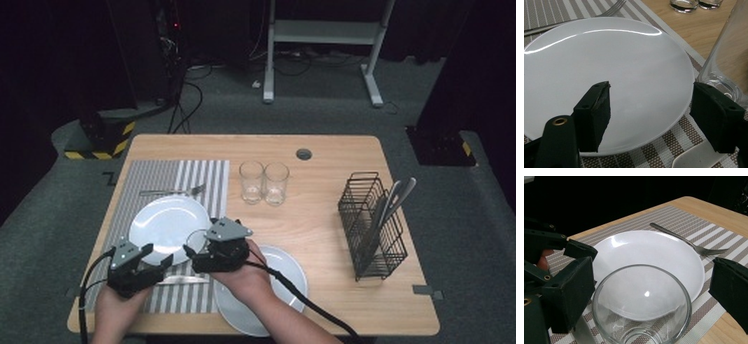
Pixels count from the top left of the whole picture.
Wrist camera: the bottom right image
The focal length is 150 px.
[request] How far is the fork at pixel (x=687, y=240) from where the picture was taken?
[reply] Roughly 320 mm
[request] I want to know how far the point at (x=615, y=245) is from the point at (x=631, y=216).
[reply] Roughly 145 mm
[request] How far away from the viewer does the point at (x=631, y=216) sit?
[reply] Roughly 420 mm
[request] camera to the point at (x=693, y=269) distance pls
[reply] Roughly 248 mm
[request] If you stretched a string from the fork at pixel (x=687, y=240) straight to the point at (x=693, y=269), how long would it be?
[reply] Roughly 93 mm
